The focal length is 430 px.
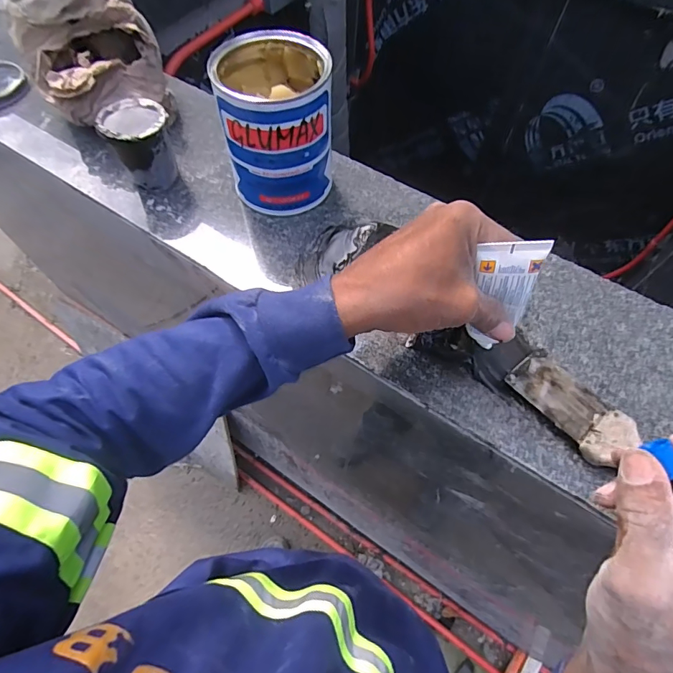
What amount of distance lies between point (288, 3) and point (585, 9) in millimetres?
823

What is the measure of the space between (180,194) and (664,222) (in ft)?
5.363

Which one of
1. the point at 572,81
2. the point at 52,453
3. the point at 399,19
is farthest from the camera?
the point at 399,19

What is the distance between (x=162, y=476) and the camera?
1.400 m

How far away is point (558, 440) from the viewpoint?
1.065 ft

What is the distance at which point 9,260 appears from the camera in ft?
6.369

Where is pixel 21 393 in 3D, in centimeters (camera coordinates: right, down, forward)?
(-22.1, 4.0, 30.0)

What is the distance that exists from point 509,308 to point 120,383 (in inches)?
10.58

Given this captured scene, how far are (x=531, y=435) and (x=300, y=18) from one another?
1172 millimetres

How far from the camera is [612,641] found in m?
0.220

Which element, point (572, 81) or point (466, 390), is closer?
point (466, 390)

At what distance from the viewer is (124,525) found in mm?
1353

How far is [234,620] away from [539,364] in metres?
0.301

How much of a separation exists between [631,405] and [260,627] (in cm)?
32.8

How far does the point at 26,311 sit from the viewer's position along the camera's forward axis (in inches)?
70.26

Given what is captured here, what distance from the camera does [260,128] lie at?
13.86 inches

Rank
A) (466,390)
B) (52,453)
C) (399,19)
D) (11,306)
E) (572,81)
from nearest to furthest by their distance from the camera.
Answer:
(52,453)
(466,390)
(572,81)
(399,19)
(11,306)

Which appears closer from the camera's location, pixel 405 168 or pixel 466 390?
pixel 466 390

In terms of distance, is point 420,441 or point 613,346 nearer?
point 613,346

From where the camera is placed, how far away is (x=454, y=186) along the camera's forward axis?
1.889 meters

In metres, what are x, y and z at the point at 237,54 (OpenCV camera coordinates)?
(-0.089, -0.252, 0.380)

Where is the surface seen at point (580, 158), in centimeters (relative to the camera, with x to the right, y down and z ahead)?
(83.9, -61.4, 146.7)

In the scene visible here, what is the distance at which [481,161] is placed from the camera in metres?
1.725
